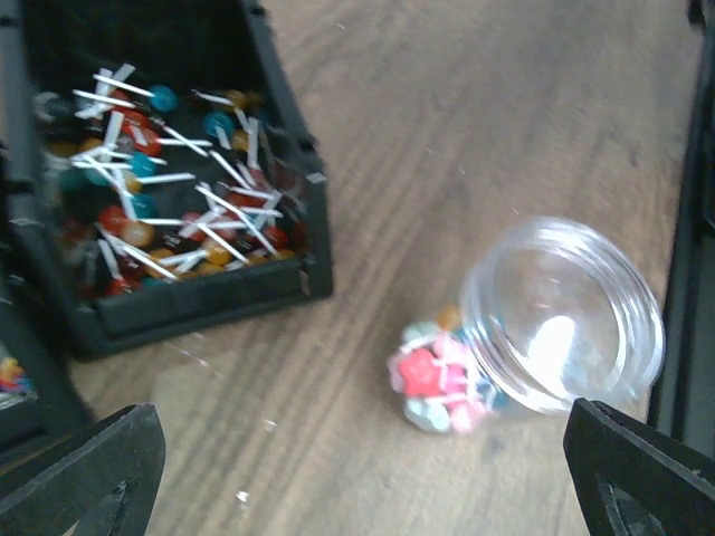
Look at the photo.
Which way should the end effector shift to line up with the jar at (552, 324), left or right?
right
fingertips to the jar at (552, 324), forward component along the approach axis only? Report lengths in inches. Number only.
2.0
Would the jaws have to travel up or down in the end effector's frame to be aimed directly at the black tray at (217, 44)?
up
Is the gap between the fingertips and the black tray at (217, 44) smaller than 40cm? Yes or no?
yes
